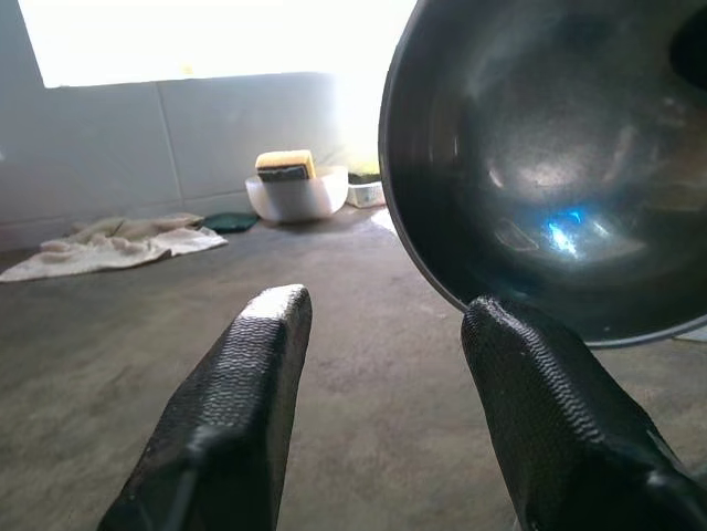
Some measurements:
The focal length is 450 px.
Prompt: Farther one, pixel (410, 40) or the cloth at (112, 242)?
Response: the cloth at (112, 242)

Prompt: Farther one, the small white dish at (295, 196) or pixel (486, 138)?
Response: the small white dish at (295, 196)

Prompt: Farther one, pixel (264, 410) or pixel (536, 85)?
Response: pixel (536, 85)

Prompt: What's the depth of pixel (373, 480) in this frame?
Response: 17.7cm

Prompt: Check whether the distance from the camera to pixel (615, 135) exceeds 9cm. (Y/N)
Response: Y

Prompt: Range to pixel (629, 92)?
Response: 17.8cm

